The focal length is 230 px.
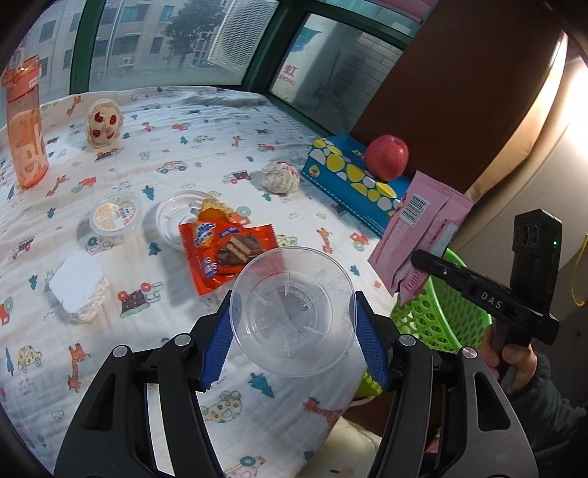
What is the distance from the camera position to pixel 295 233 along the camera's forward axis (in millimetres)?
344

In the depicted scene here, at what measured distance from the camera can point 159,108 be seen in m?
0.431

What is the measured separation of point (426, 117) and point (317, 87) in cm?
73.9

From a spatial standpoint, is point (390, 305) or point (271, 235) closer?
point (271, 235)

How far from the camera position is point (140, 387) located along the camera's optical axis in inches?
2.14

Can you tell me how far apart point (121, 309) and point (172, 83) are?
65.7 centimetres

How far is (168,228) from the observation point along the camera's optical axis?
25.3cm

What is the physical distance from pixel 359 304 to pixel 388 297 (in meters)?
0.254

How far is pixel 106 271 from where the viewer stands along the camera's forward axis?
0.601ft

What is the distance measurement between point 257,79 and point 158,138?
526 millimetres

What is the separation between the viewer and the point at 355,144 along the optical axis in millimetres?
479

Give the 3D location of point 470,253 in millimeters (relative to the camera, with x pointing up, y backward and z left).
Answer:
(-57, -635, -624)

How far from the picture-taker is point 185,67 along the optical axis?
482 mm

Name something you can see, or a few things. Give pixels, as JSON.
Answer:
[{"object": "clear cup", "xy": [292, 311]}]

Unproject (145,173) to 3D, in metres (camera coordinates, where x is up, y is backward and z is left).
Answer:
(0.101, -0.291, 0.237)

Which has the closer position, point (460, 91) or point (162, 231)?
point (162, 231)

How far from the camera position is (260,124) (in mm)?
557

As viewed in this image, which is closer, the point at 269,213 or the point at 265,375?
the point at 265,375
